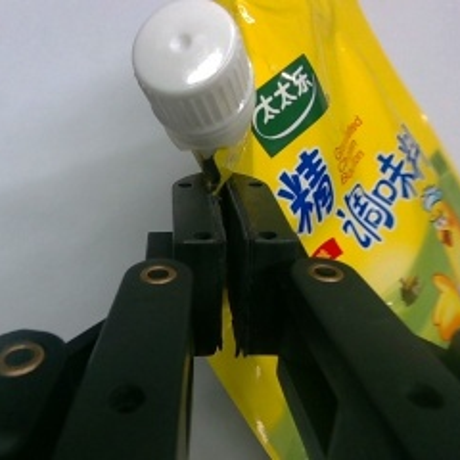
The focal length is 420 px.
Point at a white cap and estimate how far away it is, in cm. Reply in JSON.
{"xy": [196, 66], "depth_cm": 8.2}
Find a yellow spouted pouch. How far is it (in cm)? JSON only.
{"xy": [380, 202], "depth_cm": 13.2}
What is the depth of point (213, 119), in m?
0.091
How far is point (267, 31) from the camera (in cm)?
11.3
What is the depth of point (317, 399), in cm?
7.1
